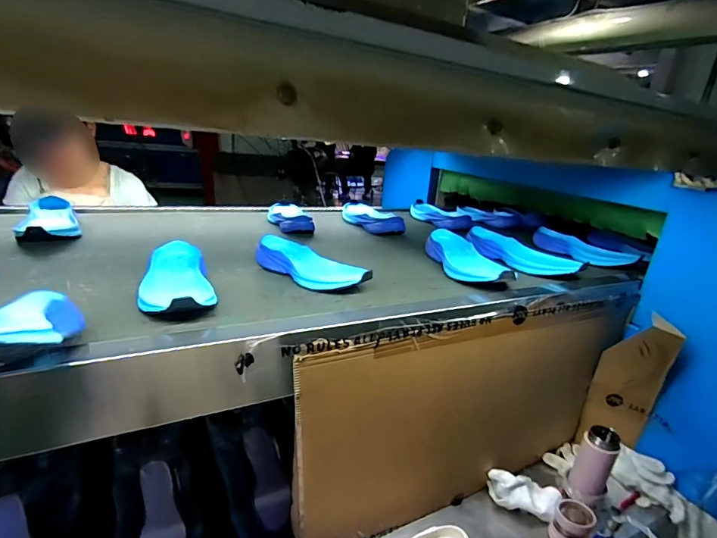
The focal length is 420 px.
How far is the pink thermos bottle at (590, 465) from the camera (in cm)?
81.6
